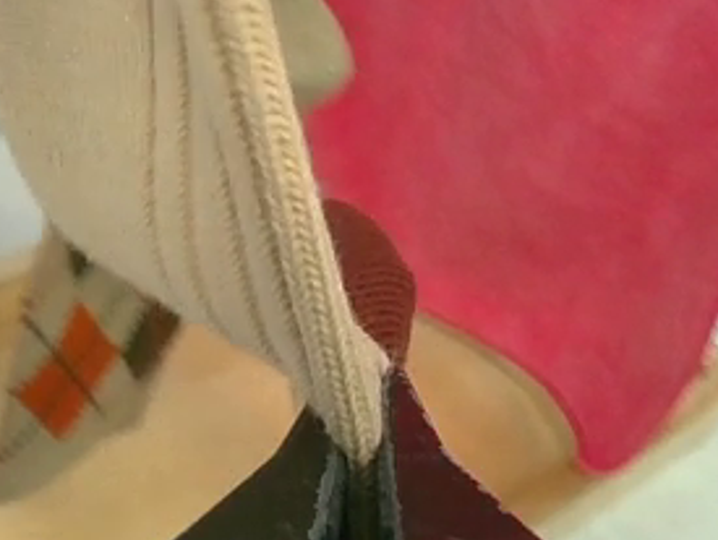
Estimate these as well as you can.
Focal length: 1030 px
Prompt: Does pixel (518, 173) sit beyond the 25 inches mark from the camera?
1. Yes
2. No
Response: 2.

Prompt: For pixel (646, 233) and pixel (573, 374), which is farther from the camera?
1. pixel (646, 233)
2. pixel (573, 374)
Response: 2.

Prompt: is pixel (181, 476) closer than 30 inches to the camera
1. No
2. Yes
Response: 2.

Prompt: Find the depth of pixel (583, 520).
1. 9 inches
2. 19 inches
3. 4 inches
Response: 2.

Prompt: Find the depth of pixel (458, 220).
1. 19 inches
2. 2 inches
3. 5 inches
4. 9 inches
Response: 1.

